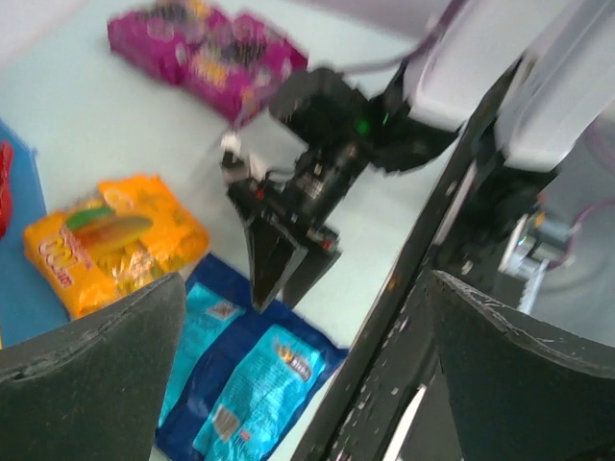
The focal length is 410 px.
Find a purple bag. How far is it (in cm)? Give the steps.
Position in the image: (246, 58)
Opposite edges: (213, 108), (273, 30)
Apparent size = sqrt((273 - 213)^2 + (108 - 30)^2) = 98 px
Real size ≈ 15.3 cm
Depth = focal length * real size / apparent size = 410 * 15.3 / 98 = 64.0 cm
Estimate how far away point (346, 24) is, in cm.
71.2
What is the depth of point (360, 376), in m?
0.447
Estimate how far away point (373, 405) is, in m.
0.430
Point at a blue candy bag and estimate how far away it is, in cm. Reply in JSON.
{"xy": [258, 360], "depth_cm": 41.0}
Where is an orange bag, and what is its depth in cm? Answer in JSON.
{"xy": [105, 245], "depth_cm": 44.4}
